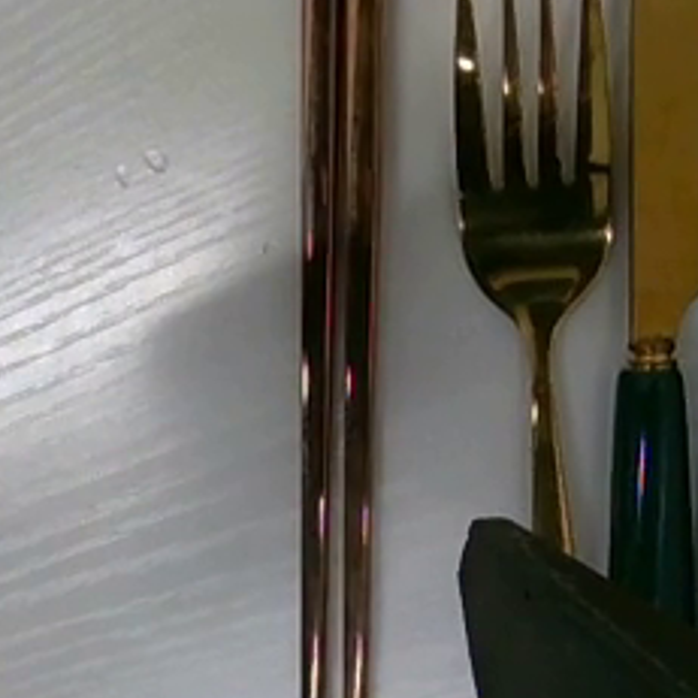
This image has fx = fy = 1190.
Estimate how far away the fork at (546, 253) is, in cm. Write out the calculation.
Real size ≈ 2.2 cm
Opposite edges: (466, 253), (605, 253)
Size in the image = 605 - 466 = 139 px
Distance = focal length · real size / size in the image = 1190 · 2.2 / 139 = 18.8 cm
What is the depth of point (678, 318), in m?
0.189
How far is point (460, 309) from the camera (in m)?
0.201
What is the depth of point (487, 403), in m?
0.203
